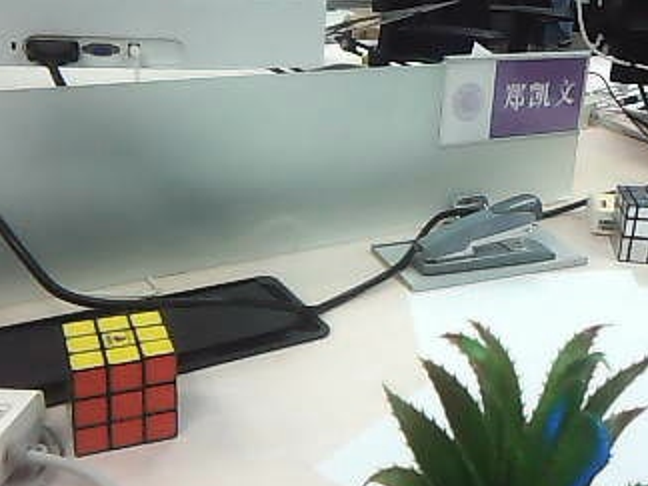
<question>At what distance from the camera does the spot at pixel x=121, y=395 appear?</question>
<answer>21.8 inches, roughly.</answer>
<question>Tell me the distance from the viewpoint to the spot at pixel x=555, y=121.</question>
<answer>Maybe 35.8 inches.</answer>
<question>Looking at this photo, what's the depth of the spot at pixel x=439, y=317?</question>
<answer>Approximately 28.4 inches.</answer>
